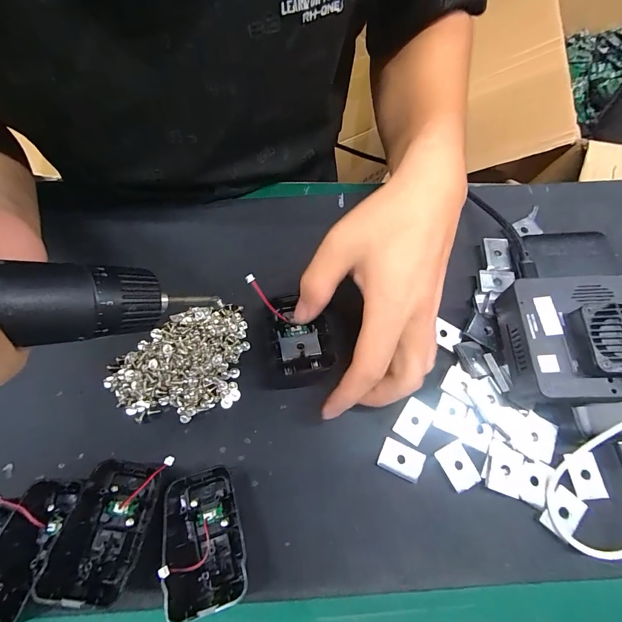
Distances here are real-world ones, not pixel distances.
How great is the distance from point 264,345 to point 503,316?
17.5cm

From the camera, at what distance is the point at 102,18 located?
0.17m

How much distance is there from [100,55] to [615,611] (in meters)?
0.45

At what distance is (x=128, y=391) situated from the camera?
0.24m

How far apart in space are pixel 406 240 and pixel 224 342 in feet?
0.50

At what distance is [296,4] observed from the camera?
18.3 centimetres

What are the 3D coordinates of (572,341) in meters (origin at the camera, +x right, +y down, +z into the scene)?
(0.156, 0.018, 0.198)

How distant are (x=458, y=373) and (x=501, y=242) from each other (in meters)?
0.12

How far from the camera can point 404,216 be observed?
0.19 meters

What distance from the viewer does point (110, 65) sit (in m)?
0.19

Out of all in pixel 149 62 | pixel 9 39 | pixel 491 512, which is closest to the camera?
pixel 9 39

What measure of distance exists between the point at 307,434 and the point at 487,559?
133mm

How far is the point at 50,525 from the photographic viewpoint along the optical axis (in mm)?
204

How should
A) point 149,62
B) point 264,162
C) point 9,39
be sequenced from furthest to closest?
1. point 264,162
2. point 149,62
3. point 9,39

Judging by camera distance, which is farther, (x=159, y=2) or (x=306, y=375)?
(x=306, y=375)

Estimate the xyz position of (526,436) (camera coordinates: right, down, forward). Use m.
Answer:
(0.146, 0.084, 0.225)

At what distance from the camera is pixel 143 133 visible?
229 millimetres

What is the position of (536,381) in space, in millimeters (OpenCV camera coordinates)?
(134, 42, 198)

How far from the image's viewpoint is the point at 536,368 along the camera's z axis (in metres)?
0.20

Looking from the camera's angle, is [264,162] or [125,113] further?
[264,162]

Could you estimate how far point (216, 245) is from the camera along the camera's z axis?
1.028 ft

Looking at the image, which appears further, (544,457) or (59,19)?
(544,457)

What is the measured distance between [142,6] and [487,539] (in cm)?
36.2
